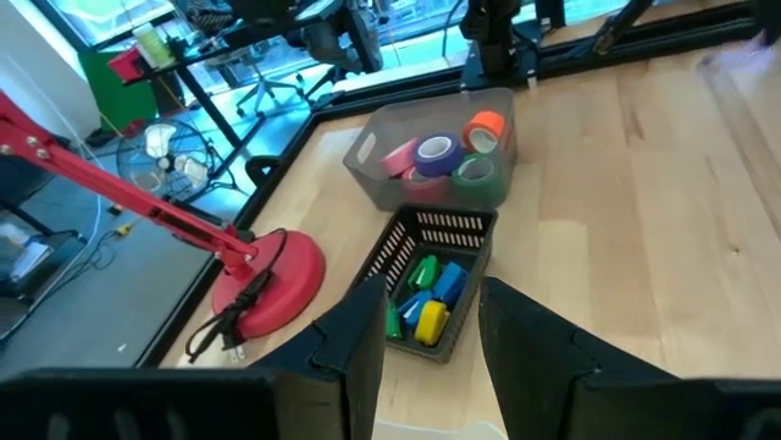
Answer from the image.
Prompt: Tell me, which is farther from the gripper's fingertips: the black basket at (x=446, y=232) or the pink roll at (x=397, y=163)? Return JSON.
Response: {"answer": "pink roll"}

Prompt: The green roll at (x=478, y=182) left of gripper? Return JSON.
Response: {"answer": false}

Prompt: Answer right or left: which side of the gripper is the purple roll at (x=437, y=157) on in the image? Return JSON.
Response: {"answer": "right"}

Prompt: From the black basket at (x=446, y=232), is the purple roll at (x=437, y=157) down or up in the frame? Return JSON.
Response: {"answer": "up"}

